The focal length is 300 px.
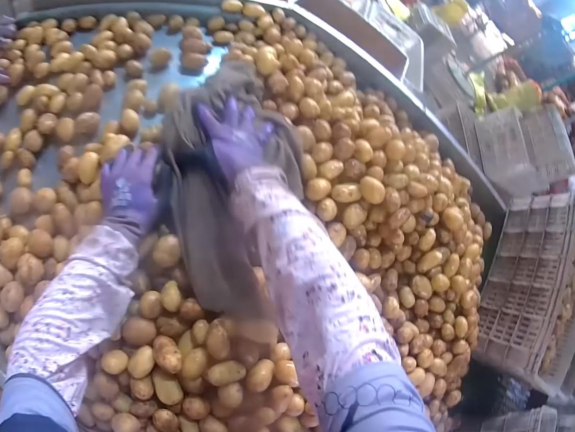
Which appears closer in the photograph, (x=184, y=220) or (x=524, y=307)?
(x=184, y=220)

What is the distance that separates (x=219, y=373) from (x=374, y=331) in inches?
8.68

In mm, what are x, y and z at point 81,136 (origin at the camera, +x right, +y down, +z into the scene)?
(-372, -154, 437)

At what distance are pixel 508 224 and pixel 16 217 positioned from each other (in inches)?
48.05

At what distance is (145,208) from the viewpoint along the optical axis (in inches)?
13.94

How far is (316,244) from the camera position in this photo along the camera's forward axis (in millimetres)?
298

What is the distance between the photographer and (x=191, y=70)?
543 millimetres

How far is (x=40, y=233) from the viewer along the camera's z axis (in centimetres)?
33.1

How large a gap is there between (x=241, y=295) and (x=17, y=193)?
414 mm

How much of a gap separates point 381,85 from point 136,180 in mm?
654

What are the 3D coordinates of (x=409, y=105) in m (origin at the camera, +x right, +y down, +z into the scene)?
(0.324, -0.290, 0.699)

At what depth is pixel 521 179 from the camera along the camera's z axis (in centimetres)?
107.3

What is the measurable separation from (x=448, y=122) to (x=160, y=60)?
1.402 metres

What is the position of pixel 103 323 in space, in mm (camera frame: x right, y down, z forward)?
(-221, 129, 295)

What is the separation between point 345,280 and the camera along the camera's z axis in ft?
0.901

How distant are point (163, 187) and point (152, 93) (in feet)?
0.830

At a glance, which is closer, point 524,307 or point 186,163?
point 186,163

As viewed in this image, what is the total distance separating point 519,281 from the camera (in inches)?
23.82

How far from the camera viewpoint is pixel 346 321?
0.811 feet

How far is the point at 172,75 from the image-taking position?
21.12 inches
